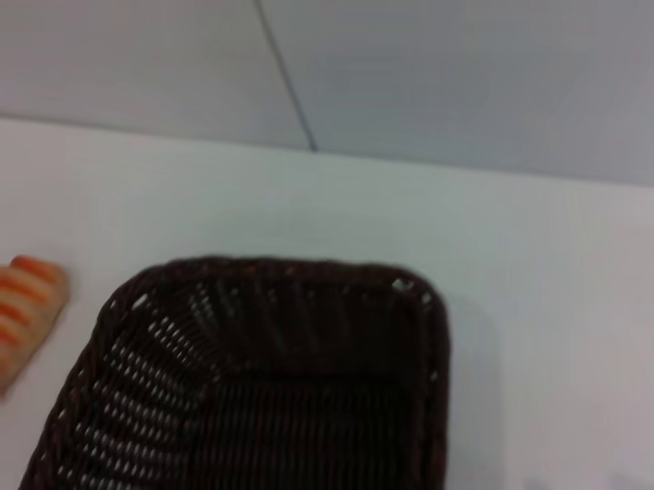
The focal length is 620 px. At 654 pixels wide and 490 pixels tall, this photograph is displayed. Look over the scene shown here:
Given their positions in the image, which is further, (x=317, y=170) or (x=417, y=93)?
(x=317, y=170)

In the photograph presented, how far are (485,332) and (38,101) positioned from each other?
476 millimetres

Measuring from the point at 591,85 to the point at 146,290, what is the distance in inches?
11.47

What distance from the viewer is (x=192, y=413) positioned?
1.334 ft

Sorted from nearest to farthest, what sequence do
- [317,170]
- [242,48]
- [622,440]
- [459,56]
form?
[622,440]
[459,56]
[242,48]
[317,170]

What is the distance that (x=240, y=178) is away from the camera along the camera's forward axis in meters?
0.524

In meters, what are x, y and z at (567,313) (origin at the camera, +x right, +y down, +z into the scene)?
(0.147, 0.043, 0.393)

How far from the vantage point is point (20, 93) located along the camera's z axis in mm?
600

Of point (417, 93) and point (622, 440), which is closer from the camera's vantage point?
point (622, 440)

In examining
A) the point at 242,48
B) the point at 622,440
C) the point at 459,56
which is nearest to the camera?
the point at 622,440

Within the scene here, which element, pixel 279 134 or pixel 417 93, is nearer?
pixel 417 93

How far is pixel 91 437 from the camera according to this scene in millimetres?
347

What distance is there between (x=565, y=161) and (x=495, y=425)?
0.191m

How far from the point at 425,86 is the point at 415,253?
116 millimetres

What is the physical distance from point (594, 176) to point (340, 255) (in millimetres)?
187

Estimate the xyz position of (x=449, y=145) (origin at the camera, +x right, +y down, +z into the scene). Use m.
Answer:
(0.086, -0.075, 0.461)

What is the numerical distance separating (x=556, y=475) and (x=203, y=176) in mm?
356

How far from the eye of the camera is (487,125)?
431 millimetres

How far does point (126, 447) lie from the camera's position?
0.369 meters

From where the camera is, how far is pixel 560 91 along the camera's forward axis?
15.24 inches

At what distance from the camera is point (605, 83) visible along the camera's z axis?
37.1cm

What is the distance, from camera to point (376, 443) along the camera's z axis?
373mm

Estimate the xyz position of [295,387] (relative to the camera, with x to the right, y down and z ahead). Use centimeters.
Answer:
(-2.5, 9.2, 40.4)
